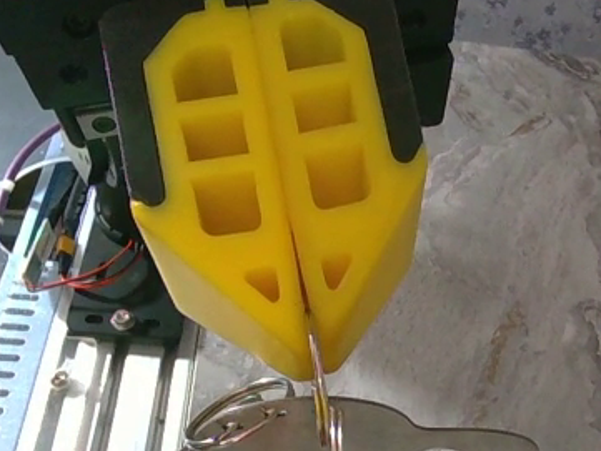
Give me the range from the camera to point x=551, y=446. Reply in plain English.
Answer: About 385 mm.
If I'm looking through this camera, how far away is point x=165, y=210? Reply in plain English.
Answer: Approximately 109 mm.
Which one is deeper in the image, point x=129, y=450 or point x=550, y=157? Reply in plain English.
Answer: Point x=550, y=157 is farther.
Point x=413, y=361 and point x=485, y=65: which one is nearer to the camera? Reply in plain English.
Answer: point x=413, y=361
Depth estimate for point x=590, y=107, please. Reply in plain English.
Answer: 601 mm, roughly.
